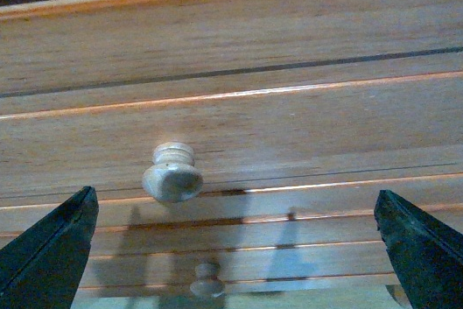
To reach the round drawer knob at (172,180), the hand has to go left.
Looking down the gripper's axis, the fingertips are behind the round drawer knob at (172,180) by 24 mm.
